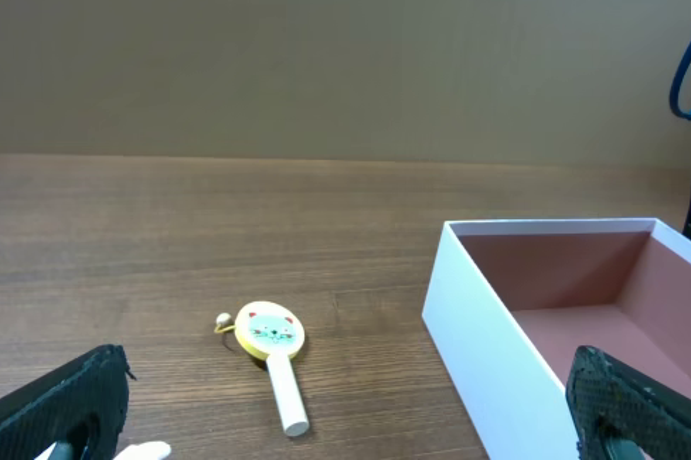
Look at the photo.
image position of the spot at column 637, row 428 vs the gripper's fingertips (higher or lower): Lower.
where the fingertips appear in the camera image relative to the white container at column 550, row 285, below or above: Below.
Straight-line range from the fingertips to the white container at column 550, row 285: 329 millimetres.
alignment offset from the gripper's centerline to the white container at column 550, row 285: Right 163 millimetres and down 153 millimetres.
